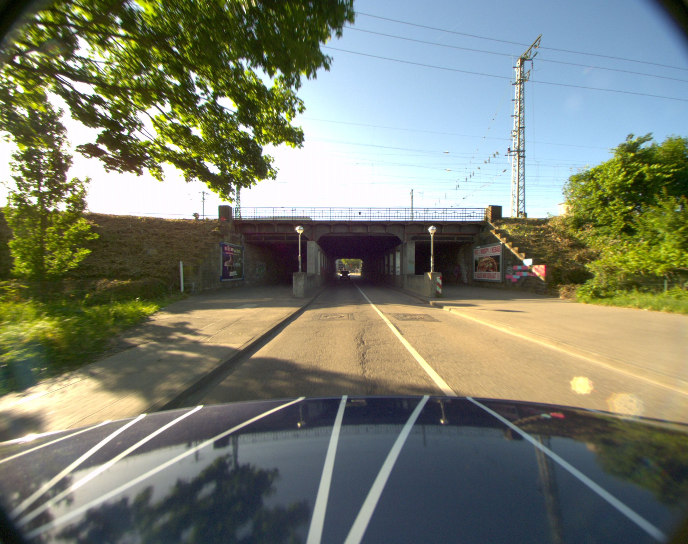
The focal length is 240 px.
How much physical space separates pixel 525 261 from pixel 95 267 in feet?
79.3

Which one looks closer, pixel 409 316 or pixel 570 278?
pixel 409 316

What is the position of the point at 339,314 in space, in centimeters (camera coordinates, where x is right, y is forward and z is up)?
(-23, 933, -153)

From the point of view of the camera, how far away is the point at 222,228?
60.8ft

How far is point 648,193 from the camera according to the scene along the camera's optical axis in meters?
14.1

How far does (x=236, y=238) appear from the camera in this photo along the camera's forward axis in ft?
63.2

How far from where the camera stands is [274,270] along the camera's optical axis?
2959 centimetres

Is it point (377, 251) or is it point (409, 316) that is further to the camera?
point (377, 251)

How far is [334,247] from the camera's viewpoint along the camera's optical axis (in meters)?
31.0

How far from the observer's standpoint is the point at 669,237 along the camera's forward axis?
29.5ft

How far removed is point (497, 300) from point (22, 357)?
52.8 ft

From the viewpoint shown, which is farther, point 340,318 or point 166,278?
point 166,278

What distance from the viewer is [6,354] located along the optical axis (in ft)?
12.2

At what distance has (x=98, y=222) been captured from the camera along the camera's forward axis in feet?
51.7

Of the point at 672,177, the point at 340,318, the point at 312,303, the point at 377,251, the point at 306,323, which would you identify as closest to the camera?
the point at 306,323

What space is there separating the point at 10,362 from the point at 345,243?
892 inches

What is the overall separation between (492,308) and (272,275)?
24.0 metres

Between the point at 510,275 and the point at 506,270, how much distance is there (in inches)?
23.3

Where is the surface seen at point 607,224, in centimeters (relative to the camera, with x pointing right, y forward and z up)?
(1648, 1521, 316)

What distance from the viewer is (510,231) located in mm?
17804

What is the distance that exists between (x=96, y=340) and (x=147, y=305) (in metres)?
5.47

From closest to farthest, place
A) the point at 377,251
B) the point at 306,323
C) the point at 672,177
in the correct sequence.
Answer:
the point at 306,323 → the point at 672,177 → the point at 377,251

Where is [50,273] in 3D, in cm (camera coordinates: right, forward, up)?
(-1161, 952, 6)
